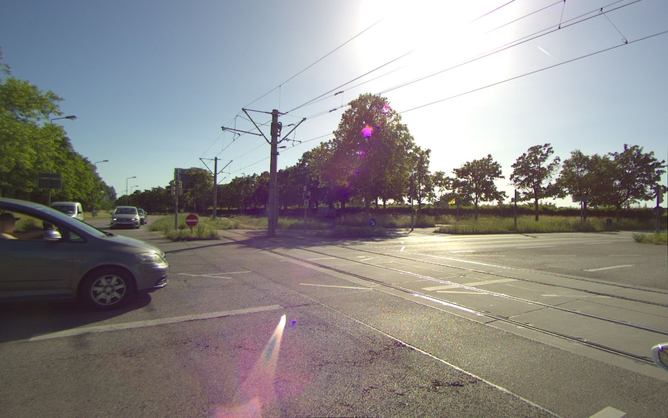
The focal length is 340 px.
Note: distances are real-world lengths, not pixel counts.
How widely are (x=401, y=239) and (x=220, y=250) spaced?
964cm

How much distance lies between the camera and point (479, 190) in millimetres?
49486

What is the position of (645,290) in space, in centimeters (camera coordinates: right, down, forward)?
(644, 158, 713)

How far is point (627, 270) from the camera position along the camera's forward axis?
9.48 metres

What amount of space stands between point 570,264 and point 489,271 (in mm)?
3473

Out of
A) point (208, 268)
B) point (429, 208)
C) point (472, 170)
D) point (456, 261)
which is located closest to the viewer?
point (208, 268)

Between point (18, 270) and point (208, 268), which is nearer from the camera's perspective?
point (18, 270)

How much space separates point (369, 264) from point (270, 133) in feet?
38.4

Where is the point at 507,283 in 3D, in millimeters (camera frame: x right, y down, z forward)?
(3766, 1524, 7532)

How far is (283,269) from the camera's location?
27.4 feet

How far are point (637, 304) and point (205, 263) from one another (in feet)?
30.7

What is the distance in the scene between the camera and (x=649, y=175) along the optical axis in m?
51.7

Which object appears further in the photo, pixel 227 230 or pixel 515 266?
pixel 227 230

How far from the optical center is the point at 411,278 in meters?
7.64

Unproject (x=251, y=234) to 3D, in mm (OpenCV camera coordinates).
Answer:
(-4612, 1189, 18598)

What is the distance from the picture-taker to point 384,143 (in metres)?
30.9

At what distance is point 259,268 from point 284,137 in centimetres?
1210

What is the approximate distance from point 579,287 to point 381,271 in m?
4.25

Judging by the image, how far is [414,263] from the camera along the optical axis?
9998 millimetres

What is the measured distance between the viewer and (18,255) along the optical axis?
444cm

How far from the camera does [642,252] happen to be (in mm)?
14139

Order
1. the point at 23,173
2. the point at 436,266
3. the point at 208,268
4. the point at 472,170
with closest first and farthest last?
the point at 208,268 < the point at 436,266 < the point at 23,173 < the point at 472,170

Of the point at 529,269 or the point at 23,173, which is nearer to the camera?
the point at 529,269
